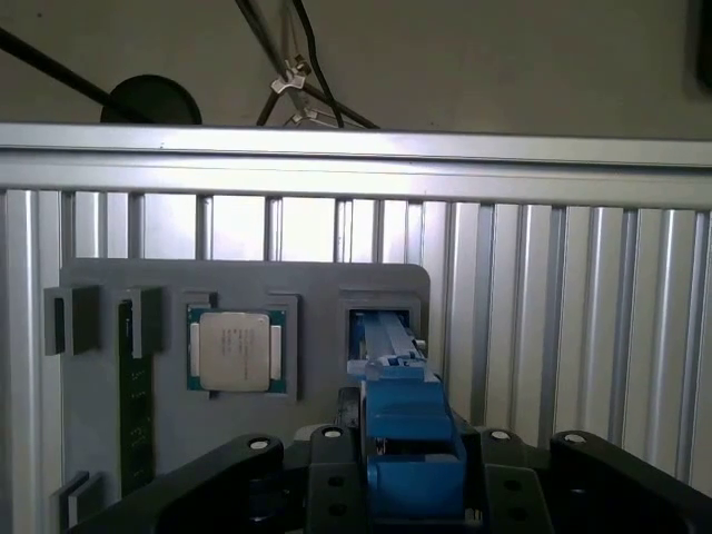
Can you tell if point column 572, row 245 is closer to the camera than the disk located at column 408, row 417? No.
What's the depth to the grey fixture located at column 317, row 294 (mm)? Approx. 241mm.
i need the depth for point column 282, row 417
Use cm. Approx. 24.5cm.
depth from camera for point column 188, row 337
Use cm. Approx. 23.5cm.
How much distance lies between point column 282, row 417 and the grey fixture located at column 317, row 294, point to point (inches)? Approx. 2.8in.
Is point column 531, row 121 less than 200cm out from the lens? Yes.
